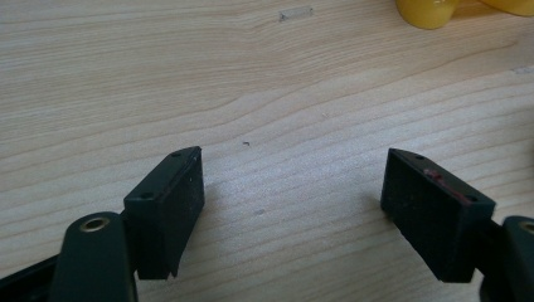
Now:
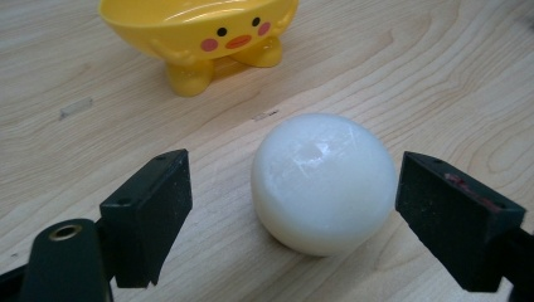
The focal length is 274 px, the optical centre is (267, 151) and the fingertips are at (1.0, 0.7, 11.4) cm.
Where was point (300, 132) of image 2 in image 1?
out of view
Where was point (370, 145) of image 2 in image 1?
out of view
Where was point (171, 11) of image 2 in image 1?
out of view
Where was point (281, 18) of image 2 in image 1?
out of view
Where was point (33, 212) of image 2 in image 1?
[261, 105]
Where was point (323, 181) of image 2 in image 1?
out of view
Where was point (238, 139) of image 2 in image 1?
[496, 88]
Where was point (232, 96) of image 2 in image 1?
[480, 39]
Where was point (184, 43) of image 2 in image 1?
out of view
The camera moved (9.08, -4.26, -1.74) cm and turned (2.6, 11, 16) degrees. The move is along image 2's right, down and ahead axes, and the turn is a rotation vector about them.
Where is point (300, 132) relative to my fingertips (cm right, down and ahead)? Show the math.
Same point in image 1: out of view, so can't triangulate
Depth by eye ≈ 12.4 cm
Right of the camera = (x - centre x) · depth / focal length = (300 - 267) · 12.4 / 274 = 1.5 cm
Down from the camera = (y - centre y) · depth / focal length = (132 - 151) · 12.4 / 274 = -0.9 cm
From the fingertips = (right, down, depth) - fingertips = (1.5, -0.9, 12.4) - (1.0, 0.7, 11.4) = (0.5, -1.6, 1.0) cm
Between the fingers? maybe
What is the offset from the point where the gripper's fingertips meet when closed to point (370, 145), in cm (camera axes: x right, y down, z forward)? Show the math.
Same point in image 1: out of view, so can't triangulate
Depth by eye ≈ 12.2 cm
Right of the camera = (x - centre x) · depth / focal length = (370 - 267) · 12.2 / 274 = 4.6 cm
Down from the camera = (y - centre y) · depth / focal length = (145 - 151) · 12.2 / 274 = -0.3 cm
From the fingertips = (right, down, depth) - fingertips = (4.6, -0.3, 12.2) - (1.0, 0.7, 11.4) = (3.6, -1.0, 0.8) cm
Between the fingers? maybe
